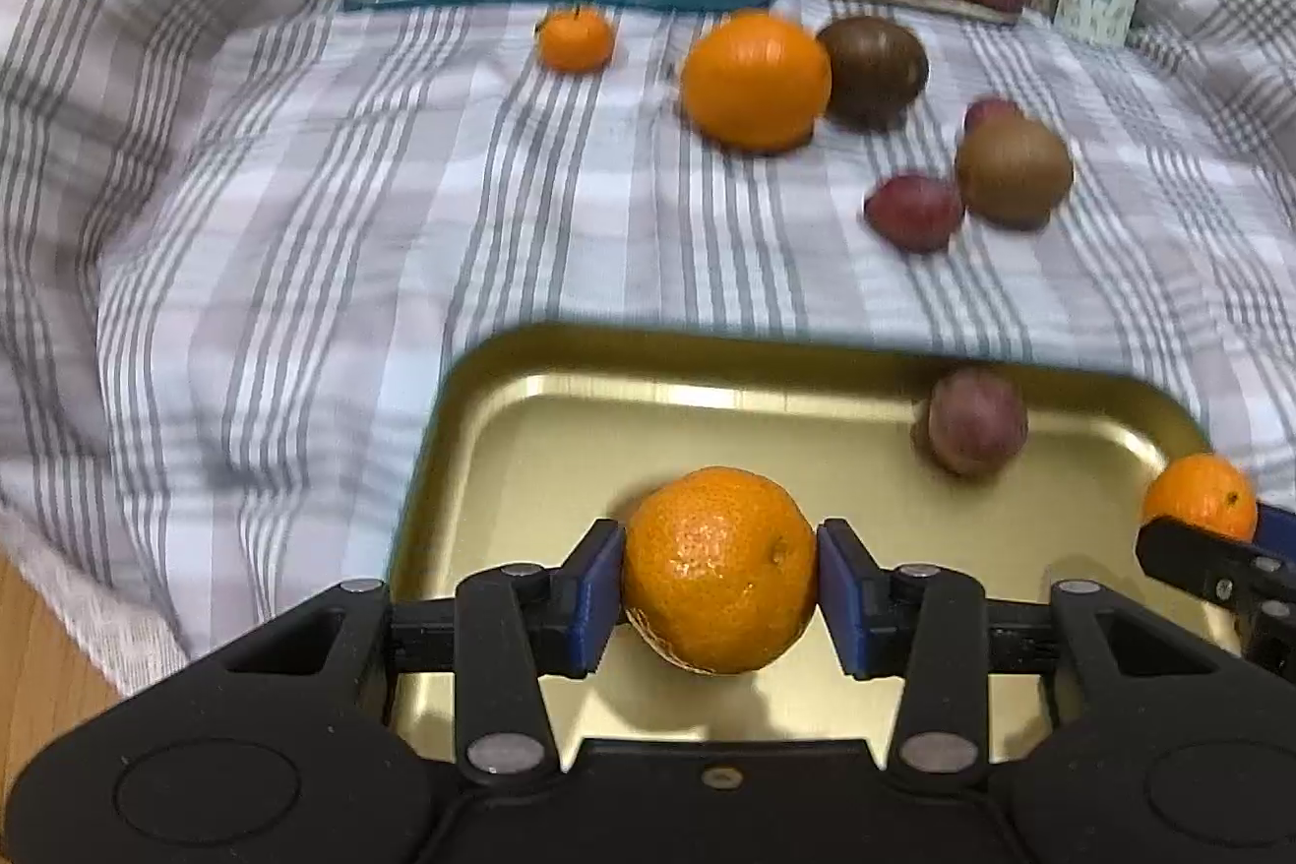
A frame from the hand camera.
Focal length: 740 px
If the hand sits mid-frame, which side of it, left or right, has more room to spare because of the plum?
left
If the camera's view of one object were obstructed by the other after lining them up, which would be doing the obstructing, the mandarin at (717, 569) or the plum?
the mandarin
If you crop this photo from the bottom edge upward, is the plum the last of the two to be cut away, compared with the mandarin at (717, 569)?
yes
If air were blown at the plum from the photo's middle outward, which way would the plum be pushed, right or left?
right
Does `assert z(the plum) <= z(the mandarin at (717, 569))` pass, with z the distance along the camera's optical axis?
no
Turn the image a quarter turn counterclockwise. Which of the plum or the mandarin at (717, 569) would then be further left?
the plum
